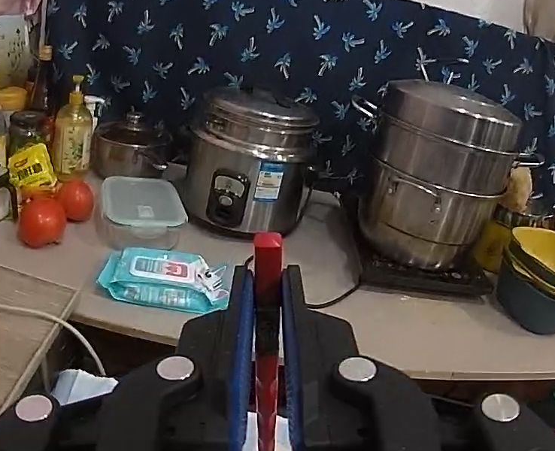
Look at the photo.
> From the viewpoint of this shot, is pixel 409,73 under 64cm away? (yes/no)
no
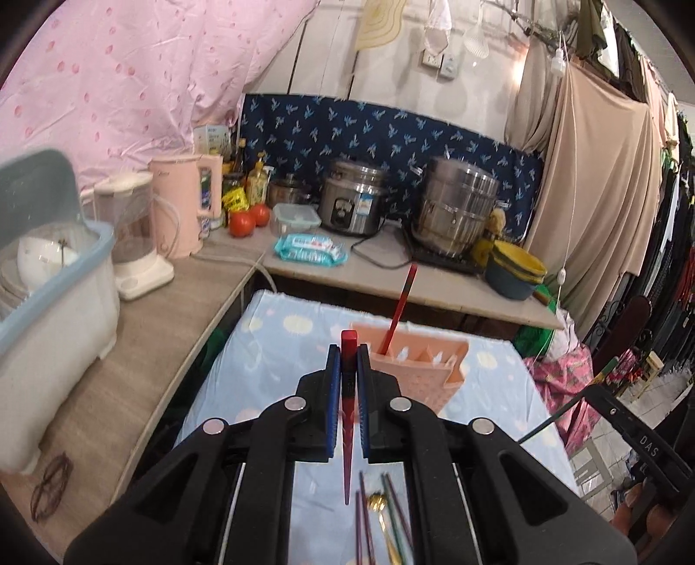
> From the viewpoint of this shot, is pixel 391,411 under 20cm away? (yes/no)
yes
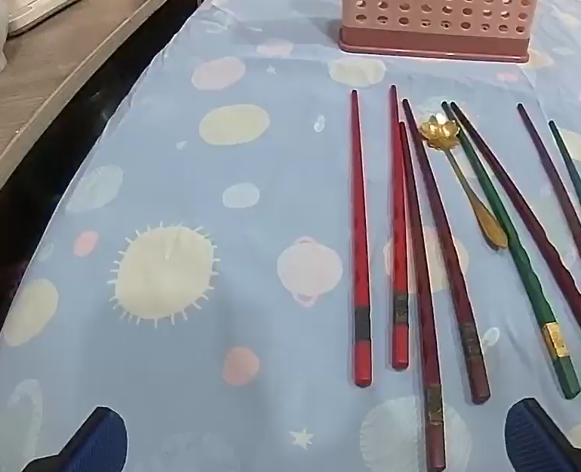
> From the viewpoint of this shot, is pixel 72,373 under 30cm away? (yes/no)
yes
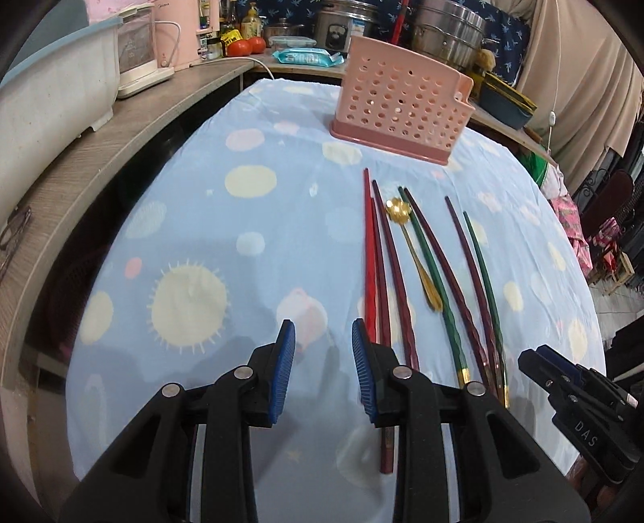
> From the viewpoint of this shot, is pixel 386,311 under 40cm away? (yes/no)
yes
